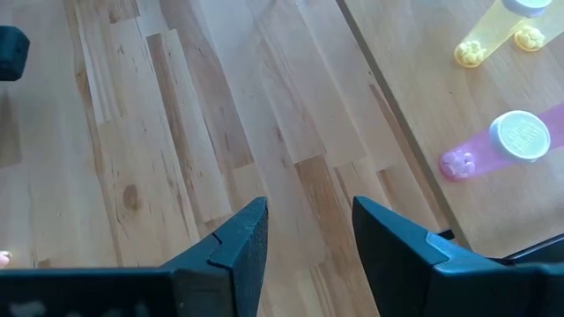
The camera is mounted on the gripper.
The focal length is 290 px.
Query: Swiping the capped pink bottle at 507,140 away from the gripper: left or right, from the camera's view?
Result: Right.
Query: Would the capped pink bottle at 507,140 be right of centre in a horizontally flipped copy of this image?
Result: No.
